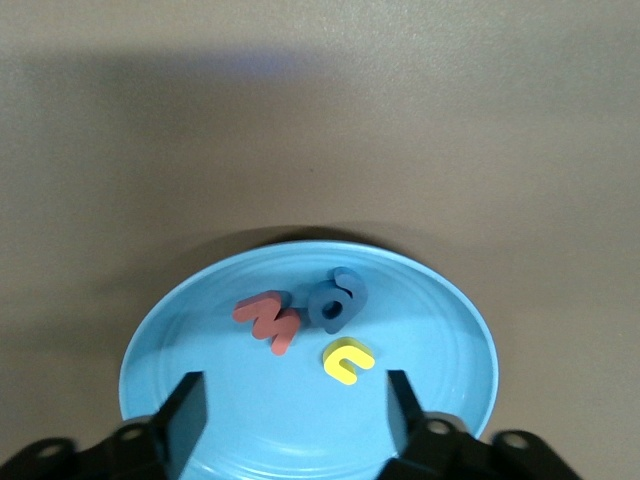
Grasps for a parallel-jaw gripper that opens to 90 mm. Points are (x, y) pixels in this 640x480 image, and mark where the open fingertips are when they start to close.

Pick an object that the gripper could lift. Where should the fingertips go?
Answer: [[321, 380], [376, 336]]

